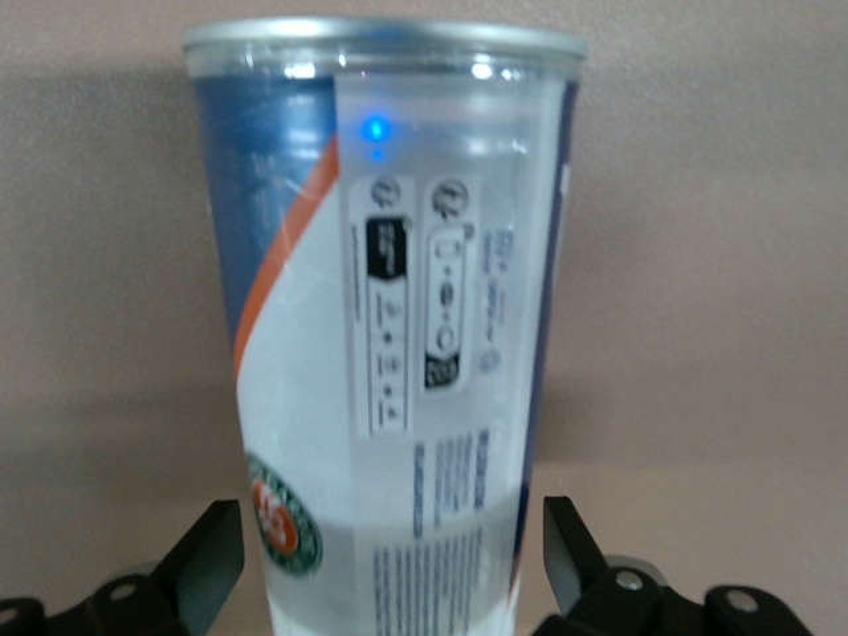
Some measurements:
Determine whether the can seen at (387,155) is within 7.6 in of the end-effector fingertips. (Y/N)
Y
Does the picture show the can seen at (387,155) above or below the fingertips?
above
